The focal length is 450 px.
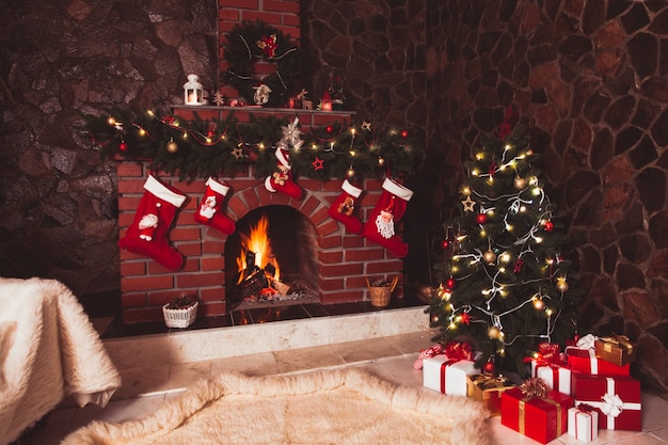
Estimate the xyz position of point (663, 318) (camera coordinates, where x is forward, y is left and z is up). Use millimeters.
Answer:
(2250, -1645, -480)

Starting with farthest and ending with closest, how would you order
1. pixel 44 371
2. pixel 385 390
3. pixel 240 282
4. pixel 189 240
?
pixel 240 282 > pixel 189 240 > pixel 385 390 > pixel 44 371

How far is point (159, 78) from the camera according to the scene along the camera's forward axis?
3.71 meters

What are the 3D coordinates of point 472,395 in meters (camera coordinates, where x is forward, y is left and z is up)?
(2.24, -0.69, -0.86)

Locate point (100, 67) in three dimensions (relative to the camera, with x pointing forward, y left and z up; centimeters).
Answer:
(359, 186, 123)

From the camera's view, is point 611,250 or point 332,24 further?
point 332,24

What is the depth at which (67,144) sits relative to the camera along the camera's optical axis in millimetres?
3547

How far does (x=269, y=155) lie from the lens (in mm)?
2959

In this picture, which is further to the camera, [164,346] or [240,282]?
[240,282]

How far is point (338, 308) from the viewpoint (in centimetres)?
318

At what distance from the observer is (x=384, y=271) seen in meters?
3.40

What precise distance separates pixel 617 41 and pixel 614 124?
45cm

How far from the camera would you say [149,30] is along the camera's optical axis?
3686 mm

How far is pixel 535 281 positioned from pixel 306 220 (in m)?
1.74

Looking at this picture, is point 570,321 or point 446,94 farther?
point 446,94

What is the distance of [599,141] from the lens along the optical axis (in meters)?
2.57

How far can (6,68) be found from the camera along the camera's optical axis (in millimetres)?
3391

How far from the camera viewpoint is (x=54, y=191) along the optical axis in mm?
3555

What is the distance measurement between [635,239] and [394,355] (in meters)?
1.49

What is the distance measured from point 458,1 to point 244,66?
76.3 inches

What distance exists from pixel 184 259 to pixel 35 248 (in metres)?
1.49

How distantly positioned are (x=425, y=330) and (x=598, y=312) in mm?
1093

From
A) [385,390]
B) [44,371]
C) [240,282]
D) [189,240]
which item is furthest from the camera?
[240,282]
